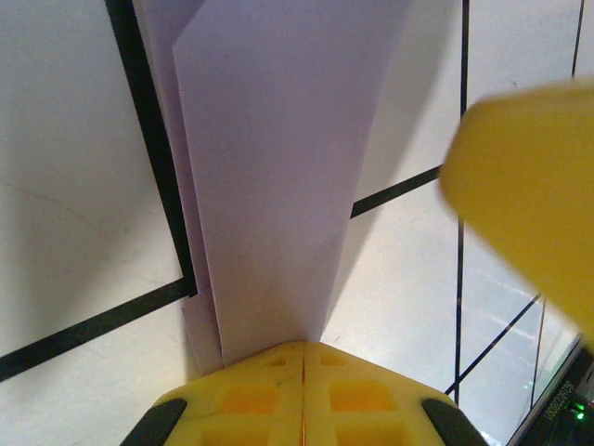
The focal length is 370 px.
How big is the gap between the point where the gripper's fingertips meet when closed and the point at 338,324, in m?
0.016

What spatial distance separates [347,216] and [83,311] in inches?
2.44

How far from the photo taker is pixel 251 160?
72mm

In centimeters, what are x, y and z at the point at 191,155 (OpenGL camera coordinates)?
(-1.8, 1.2, -6.5)

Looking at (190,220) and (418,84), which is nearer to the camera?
(190,220)

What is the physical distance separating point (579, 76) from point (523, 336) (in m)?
0.142

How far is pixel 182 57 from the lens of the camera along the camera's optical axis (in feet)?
0.197

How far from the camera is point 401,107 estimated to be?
0.101m

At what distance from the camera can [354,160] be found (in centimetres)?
9.2

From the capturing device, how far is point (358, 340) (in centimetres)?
11.2

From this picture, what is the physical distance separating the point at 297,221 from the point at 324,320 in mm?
31

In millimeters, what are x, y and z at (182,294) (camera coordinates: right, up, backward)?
(-22, -14, -72)

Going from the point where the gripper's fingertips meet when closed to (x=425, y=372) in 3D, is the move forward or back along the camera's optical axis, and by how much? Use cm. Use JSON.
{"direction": "forward", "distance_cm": 5.0}

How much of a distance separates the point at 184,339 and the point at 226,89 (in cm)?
5.0

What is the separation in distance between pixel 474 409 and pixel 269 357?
159mm

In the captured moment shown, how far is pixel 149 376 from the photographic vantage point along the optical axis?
0.236 ft

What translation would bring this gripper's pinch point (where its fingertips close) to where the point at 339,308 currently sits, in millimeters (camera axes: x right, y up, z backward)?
(11, 11, -9)

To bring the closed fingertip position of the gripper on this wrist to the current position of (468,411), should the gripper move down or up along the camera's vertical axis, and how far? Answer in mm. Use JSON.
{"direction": "down", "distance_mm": 59}

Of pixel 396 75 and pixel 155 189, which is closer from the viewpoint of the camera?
pixel 155 189

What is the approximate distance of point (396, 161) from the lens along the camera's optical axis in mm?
105

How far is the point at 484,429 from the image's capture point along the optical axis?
0.668 ft

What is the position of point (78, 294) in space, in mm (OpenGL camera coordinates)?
(-36, -11, -61)

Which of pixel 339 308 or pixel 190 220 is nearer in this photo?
pixel 190 220

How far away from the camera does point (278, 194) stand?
0.079 meters

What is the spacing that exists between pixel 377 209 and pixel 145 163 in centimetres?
6.4

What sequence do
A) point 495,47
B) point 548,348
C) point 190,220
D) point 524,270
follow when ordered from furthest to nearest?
point 548,348, point 495,47, point 190,220, point 524,270

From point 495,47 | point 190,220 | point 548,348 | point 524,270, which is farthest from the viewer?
point 548,348
